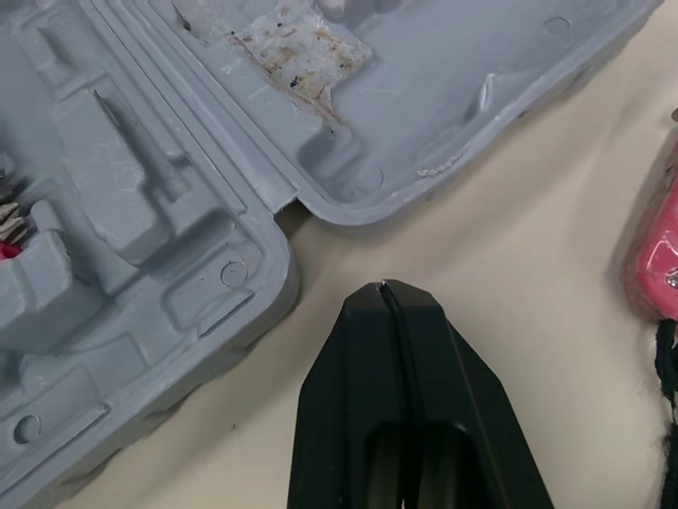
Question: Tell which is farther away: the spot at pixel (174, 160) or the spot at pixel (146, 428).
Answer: spot at pixel (174, 160)

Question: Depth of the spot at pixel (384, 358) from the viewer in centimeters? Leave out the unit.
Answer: 6.6

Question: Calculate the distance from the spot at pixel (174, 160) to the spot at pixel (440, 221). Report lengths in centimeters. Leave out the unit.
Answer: 8.3

